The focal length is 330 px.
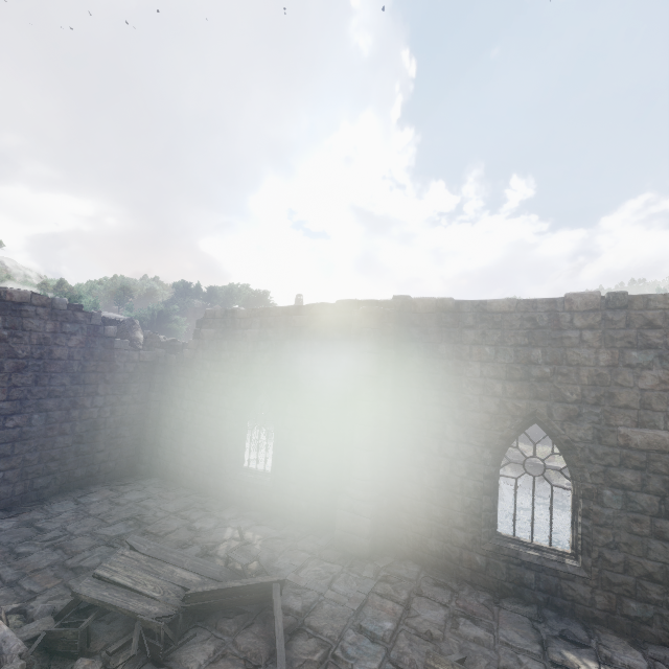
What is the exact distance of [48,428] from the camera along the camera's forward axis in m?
10.9

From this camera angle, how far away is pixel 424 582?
785 cm

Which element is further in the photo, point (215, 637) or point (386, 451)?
point (386, 451)

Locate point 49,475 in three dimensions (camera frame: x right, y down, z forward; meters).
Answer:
(-9.35, 4.61, 10.98)

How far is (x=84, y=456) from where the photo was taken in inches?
467

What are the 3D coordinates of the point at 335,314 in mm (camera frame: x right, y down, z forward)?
(16, -637, 10461)

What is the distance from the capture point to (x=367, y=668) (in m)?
5.52

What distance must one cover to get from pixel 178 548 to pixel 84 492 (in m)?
5.26

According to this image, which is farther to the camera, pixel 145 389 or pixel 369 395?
pixel 145 389

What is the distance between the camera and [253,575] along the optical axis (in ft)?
25.4

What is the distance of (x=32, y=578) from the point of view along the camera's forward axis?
7250 mm

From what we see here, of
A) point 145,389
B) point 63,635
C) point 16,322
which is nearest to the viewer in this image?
point 63,635

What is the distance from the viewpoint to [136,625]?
18.4 feet

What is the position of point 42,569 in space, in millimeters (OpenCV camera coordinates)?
(-6612, 5311, 7570)

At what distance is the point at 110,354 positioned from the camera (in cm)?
1250

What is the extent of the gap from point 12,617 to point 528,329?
11943 mm

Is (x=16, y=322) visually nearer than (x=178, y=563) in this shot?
No

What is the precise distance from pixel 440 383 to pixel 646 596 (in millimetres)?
5589

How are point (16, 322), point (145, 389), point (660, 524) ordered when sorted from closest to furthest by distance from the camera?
point (660, 524) → point (16, 322) → point (145, 389)

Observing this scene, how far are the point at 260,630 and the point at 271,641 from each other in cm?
32

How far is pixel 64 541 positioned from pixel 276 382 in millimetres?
6803

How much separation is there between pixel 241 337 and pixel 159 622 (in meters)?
8.09

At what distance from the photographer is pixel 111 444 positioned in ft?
41.5
